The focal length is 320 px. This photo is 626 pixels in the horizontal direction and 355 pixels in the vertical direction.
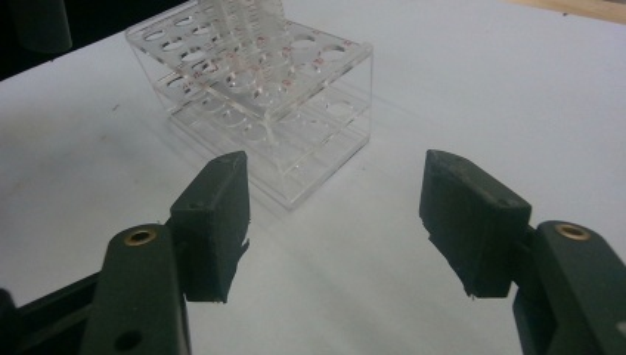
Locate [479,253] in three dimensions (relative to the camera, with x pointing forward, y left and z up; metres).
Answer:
(0.076, -0.040, -0.018)

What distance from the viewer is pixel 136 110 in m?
0.285

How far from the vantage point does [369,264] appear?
0.172 metres

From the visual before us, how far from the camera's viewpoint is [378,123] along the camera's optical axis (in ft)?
0.796

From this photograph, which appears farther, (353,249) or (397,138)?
(397,138)

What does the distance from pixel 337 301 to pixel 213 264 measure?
101 millimetres

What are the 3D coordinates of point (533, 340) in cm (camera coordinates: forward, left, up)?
(6.4, -4.4, -3.3)

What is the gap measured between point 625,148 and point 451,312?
16.6 centimetres

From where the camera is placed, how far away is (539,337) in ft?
0.205

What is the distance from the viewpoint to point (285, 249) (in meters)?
0.183

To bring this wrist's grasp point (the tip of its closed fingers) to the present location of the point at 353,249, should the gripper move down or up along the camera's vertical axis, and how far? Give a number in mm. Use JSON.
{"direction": "down", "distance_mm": 33}

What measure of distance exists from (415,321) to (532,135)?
157mm

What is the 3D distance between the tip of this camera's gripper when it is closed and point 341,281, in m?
0.073

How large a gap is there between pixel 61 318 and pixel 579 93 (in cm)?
32.2

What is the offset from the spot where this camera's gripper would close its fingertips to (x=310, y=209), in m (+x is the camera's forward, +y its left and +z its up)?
(0.086, 0.010, -0.013)

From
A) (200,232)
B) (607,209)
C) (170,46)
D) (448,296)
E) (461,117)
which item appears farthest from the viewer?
(461,117)

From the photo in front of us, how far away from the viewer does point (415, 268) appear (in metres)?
0.168

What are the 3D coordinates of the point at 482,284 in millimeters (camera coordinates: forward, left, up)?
(78, -42, -26)

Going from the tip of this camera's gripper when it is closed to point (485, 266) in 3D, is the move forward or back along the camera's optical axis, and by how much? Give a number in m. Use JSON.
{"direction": "back", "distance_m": 0.036}

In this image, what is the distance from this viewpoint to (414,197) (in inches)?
7.75

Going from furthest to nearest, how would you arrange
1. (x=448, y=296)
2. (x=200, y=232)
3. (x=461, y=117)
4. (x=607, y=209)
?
(x=461, y=117) → (x=607, y=209) → (x=448, y=296) → (x=200, y=232)

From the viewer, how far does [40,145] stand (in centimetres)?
26.7

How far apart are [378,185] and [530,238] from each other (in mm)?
133

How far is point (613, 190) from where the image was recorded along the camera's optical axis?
0.609 feet

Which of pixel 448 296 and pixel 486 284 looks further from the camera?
pixel 448 296

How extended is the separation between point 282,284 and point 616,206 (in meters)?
0.191

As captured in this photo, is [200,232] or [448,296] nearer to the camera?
[200,232]
